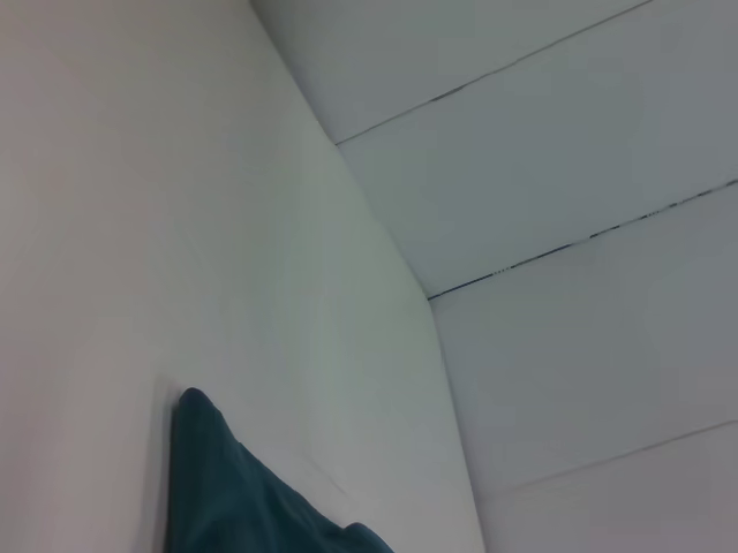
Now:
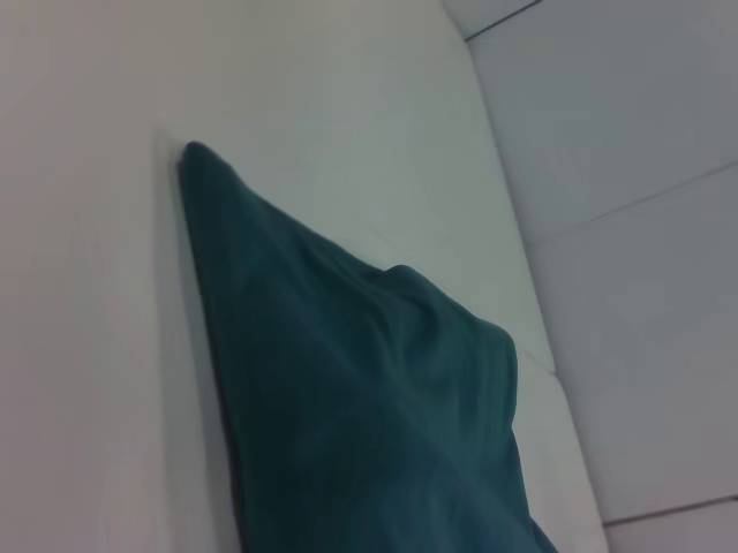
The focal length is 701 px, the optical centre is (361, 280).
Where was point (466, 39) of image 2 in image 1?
[428, 298]
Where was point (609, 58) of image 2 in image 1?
[555, 331]
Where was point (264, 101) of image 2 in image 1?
[253, 350]
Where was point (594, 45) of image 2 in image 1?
[542, 319]
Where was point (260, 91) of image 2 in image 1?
[250, 341]
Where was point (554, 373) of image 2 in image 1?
out of view
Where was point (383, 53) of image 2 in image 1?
[356, 308]
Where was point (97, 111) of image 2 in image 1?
[114, 357]
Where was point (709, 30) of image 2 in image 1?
[644, 319]
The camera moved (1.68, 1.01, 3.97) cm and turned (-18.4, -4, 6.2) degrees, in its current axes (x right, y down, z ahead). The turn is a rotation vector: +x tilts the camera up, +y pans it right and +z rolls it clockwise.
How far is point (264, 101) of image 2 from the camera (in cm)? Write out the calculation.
In image 1: (253, 350)
Lens distortion: small
With the camera's turn undone = (253, 350) rotated by (18.4, 4, -6.2) degrees = (297, 132)
Shift in x = 297 - 264 = 33 px
Pixels from centre = 297 - 361 = -64 px
Depth = (focal length * move right - pixels from centre * move ahead) / shift = (701 * 1.68 - (-64) * 3.97) / 33 = (1177.68 - (-254.08)) / 33 = 1431.76 / 33 = 43.4 cm
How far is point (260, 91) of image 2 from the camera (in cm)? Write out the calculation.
In image 1: (250, 341)
Lens distortion: small
With the camera's turn undone = (250, 341) rotated by (18.4, 4, -6.2) degrees = (293, 123)
Shift in x = 293 - 260 = 33 px
Pixels from centre = 293 - 361 = -68 px
Depth = (focal length * move right - pixels from centre * move ahead) / shift = (701 * 1.68 - (-68) * 3.97) / 33 = (1177.68 - (-269.96)) / 33 = 1447.64 / 33 = 43.9 cm
